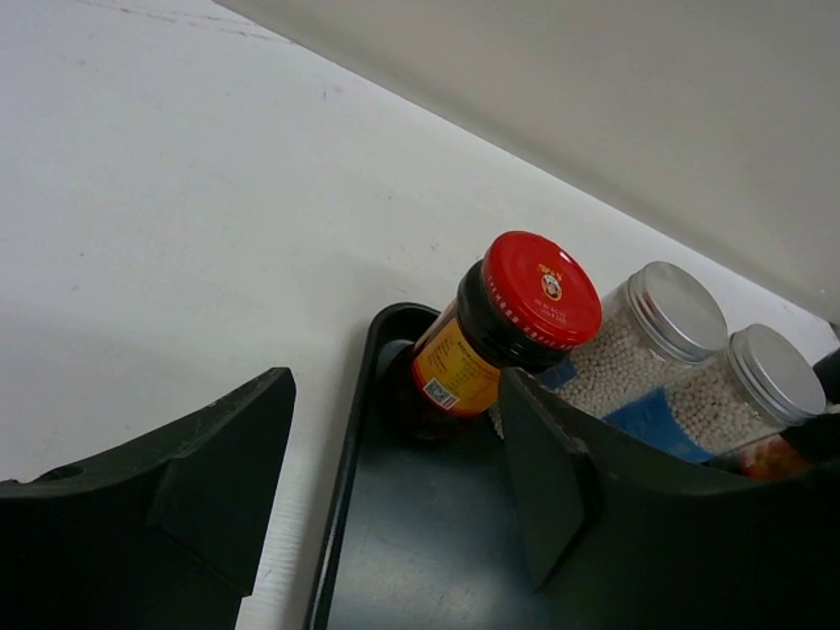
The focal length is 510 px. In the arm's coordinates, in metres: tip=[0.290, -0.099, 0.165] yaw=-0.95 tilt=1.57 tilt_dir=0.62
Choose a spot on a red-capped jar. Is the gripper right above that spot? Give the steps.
Red-capped jar: at (526, 305)
Where the gripper would land: (259, 527)
Gap right in the image ≈ 0.070 m
Gap up in the image ≈ 0.068 m
Image right, in the arm's axes = (cos(yaw), sin(yaw)) = (cos(-0.95), sin(-0.95)) = (0.582, -0.813)
Image up, in the arm's axes = (-sin(yaw), cos(yaw)) = (0.813, 0.582)
Move = gap right * image right + gap up * image up = 0.070 * (0.582, -0.813) + 0.068 * (0.813, 0.582) = (0.096, -0.017) m
Goal = tip + move = (0.290, -0.099) + (0.096, -0.017) = (0.386, -0.116) m
Distance to move = sqrt(0.096^2 + (-0.017)^2) = 0.097 m
Lined up (within 0.02 m)? 0.097 >= 0.02, so no
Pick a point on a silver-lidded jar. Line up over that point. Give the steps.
Silver-lidded jar: at (754, 390)
Where the gripper would land: (259, 527)
Gap right in the image ≈ 0.214 m
Gap up in the image ≈ 0.060 m
Image right, in the arm's axes = (cos(yaw), sin(yaw)) = (cos(-0.95), sin(-0.95)) = (0.582, -0.813)
Image up, in the arm's axes = (-sin(yaw), cos(yaw)) = (0.813, 0.582)
Move = gap right * image right + gap up * image up = 0.214 * (0.582, -0.813) + 0.060 * (0.813, 0.582) = (0.173, -0.139) m
Goal = tip + move = (0.290, -0.099) + (0.173, -0.139) = (0.463, -0.238) m
Distance to move = sqrt(0.173^2 + (-0.139)^2) = 0.222 m
Lined up before moving (within 0.02 m)? 0.222 >= 0.02, so no
